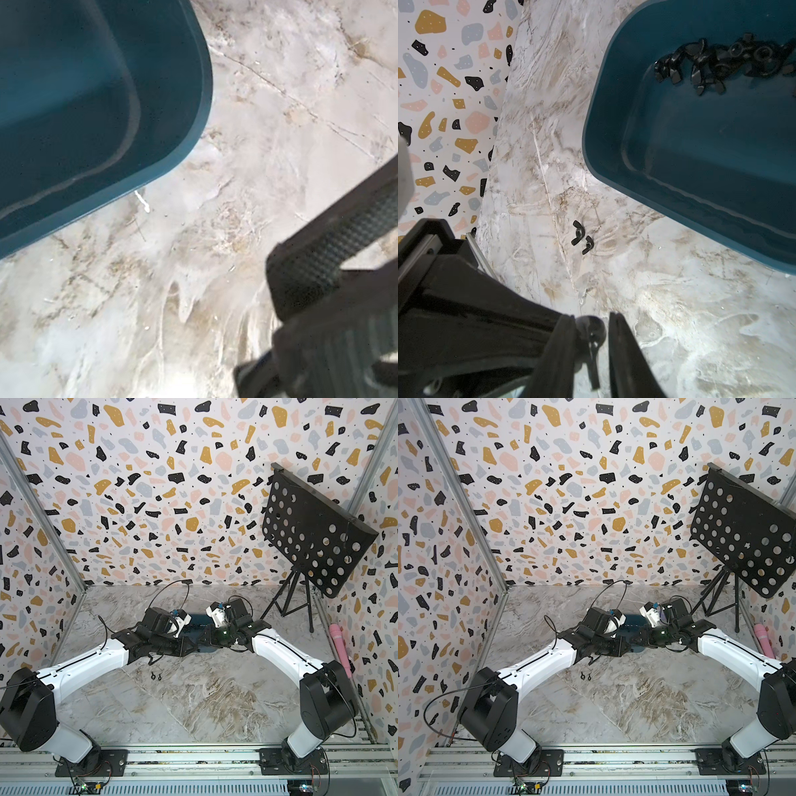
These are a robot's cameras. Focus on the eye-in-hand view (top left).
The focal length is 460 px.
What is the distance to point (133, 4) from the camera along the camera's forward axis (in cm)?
22.7

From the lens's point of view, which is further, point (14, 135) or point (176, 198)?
point (176, 198)

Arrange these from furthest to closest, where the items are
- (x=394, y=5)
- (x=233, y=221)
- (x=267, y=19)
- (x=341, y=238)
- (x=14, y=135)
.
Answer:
(x=394, y=5) > (x=267, y=19) > (x=233, y=221) > (x=14, y=135) > (x=341, y=238)

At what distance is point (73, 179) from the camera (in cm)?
23.5

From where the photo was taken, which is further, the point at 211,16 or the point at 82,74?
the point at 211,16

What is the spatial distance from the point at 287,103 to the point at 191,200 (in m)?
0.097

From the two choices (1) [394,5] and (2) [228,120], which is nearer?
(2) [228,120]

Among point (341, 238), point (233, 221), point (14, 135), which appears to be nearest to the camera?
point (341, 238)

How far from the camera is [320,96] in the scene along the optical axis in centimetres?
31.8

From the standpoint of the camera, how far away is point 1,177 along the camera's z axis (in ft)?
0.730

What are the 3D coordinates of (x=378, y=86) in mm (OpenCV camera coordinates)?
(144, -83, 345)

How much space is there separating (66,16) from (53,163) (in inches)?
2.82

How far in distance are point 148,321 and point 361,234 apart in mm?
178

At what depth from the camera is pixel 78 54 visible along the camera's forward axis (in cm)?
24.5

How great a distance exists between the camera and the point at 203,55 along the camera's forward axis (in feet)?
0.662

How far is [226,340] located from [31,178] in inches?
5.10

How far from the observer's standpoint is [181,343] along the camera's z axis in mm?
250

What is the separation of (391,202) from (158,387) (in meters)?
0.192

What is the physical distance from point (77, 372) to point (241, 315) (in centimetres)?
9.1

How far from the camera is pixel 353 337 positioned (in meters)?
0.067

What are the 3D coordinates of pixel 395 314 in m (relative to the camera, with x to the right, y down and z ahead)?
(0.028, 0.016, 0.063)

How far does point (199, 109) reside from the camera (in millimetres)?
199

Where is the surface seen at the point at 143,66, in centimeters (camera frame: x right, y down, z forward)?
(-2.7, -6.3, 24.1)
